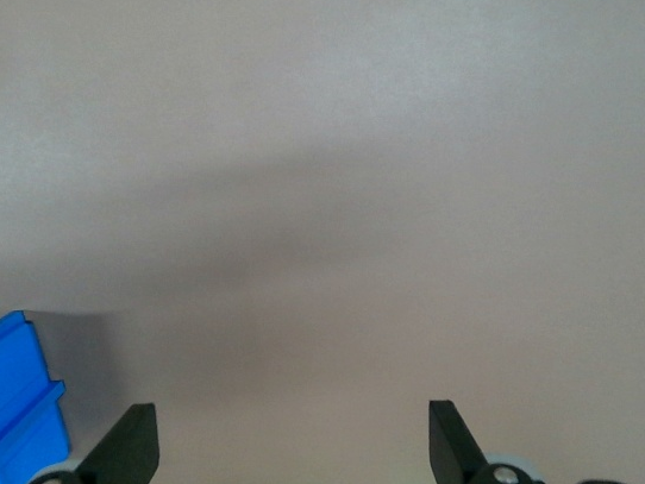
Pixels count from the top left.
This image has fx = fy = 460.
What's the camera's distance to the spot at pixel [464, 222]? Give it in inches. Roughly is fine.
23 in
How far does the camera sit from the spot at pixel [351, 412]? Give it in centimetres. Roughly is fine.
67 cm
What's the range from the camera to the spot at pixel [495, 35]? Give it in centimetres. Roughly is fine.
52 cm
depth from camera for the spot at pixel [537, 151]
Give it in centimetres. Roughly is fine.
56 cm
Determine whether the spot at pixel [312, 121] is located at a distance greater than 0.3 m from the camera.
yes
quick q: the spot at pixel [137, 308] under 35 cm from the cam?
no
